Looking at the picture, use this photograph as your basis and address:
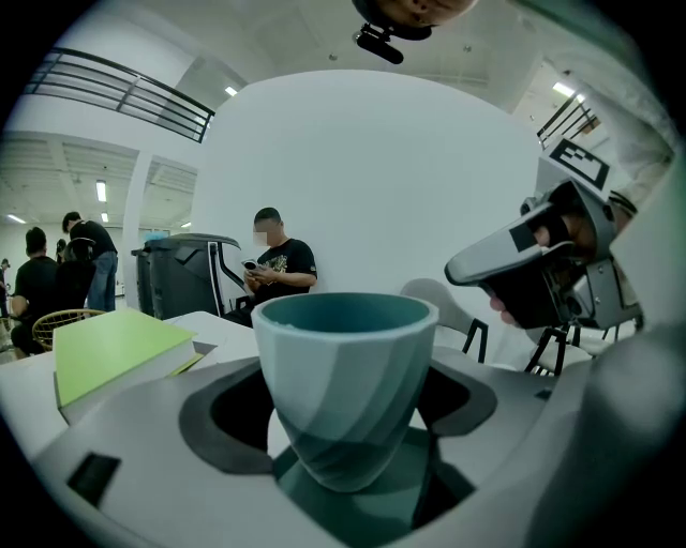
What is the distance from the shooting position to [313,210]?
1.130 metres

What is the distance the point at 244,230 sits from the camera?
1.355 m

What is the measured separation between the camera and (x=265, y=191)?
1.260m

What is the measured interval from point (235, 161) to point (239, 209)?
655 mm

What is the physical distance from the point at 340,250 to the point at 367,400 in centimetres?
105.7

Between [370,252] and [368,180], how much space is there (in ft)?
1.619

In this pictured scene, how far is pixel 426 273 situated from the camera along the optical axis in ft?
3.090

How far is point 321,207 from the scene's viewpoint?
1.110 m

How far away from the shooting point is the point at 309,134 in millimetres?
1100

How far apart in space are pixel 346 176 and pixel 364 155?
19.9 cm

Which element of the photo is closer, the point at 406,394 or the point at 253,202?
the point at 406,394

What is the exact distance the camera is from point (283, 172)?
119.3 cm

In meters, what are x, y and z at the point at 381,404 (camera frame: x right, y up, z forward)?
(0.017, -0.059, 0.061)

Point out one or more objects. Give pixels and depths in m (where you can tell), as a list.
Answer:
- dark green mat (370, 512)
- cup (345, 375): 0.059 m

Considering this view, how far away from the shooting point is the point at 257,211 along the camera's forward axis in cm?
129.3

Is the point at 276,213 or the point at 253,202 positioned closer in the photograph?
the point at 276,213

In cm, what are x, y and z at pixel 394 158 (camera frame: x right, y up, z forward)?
(33.9, 78.7, 93.1)

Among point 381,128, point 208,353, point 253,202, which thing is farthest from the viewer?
point 253,202
